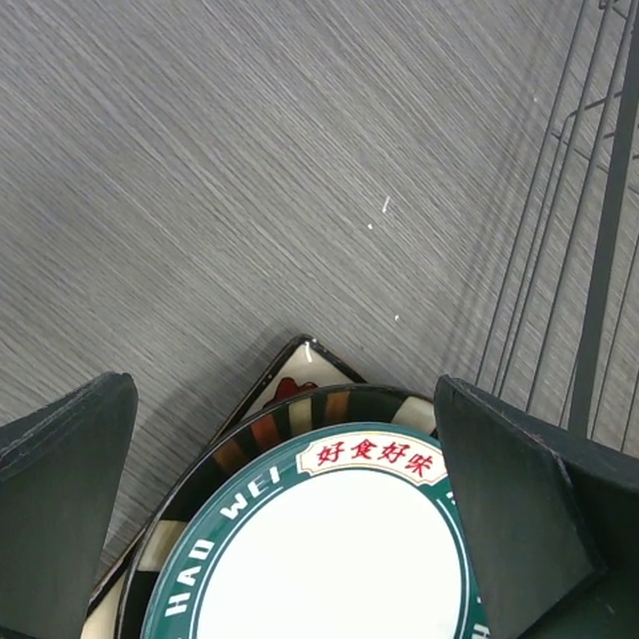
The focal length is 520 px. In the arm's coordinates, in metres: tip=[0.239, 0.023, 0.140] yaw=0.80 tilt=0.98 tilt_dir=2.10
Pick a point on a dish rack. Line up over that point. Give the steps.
Dish rack: pixel (615, 260)
Spot straight below the gripper: (194, 370)
Gap right in the image: about 0.303 m
Gap up in the image: about 0.075 m
Image right, in the arm's axes = (cos(yaw), sin(yaw)) = (cos(0.80), sin(0.80)) = (0.697, 0.717)
Image up, in the arm's axes = (-sin(yaw), cos(yaw)) = (-0.717, 0.697)
Move = gap right * image right + gap up * image up = 0.303 * (0.697, 0.717) + 0.075 * (-0.717, 0.697) = (0.157, 0.270) m
Target = tip + move = (0.239, 0.023) + (0.157, 0.270) = (0.396, 0.293) m
Distance to move = sqrt(0.157^2 + 0.270^2) = 0.312 m
Lined up already (within 0.02 m)? 0.312 >= 0.02, so no
